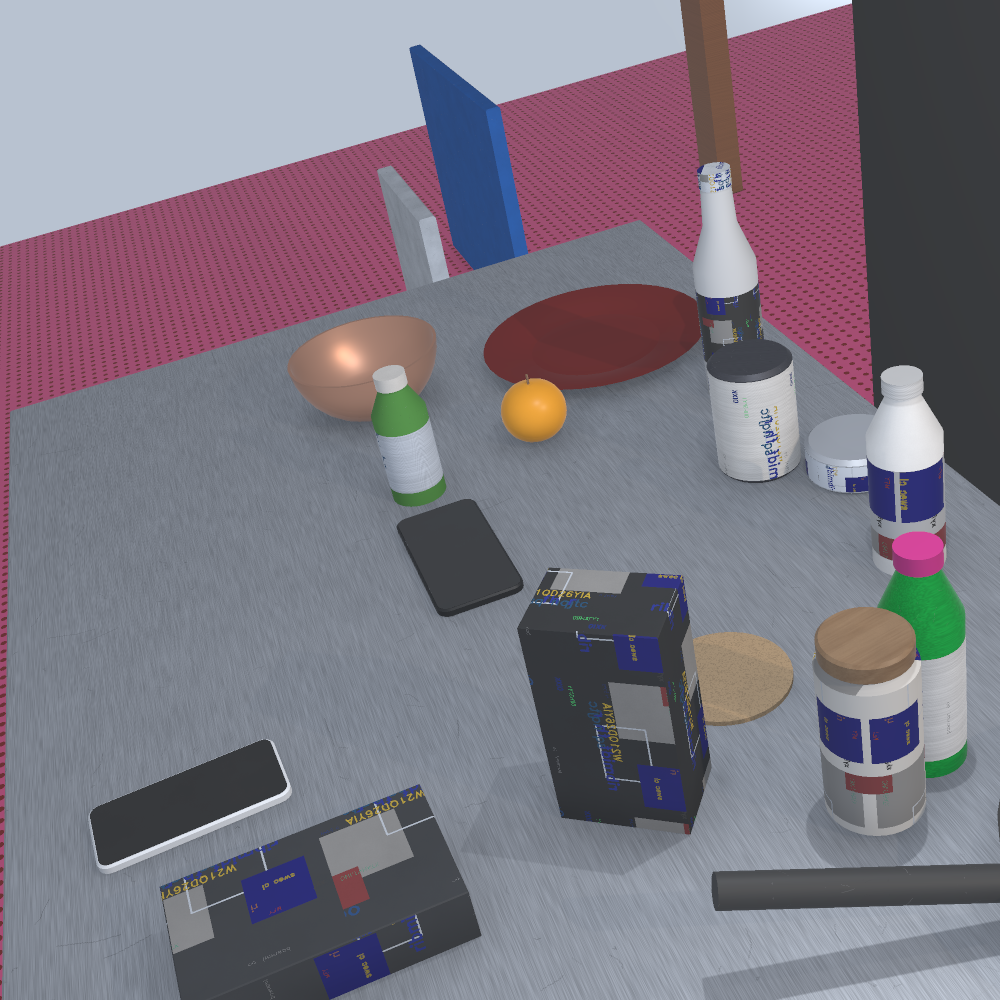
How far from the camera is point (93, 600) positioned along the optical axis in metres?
1.286

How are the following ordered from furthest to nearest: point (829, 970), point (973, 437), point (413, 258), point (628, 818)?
point (413, 258), point (973, 437), point (628, 818), point (829, 970)

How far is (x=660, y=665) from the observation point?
0.831 m

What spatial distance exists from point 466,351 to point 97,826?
0.741 m

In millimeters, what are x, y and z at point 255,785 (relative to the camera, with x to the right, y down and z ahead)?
(-179, 210, 1017)

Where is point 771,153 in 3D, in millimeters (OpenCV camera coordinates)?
(892, -1138, 4551)

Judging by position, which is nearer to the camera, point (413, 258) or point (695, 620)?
point (695, 620)

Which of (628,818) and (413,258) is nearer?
(628,818)

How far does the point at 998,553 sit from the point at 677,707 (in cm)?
37.0

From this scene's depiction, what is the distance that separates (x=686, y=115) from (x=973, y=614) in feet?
14.030

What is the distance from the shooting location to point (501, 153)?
3.461m

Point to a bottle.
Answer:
[724,268]

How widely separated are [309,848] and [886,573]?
0.500 m

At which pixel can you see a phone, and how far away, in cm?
[459, 557], 121.5 cm

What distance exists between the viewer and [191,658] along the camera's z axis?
117.9 cm

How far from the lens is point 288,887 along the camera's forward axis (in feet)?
2.887

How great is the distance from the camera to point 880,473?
1.046 m

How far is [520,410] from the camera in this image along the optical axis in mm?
1338

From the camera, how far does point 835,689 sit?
818mm
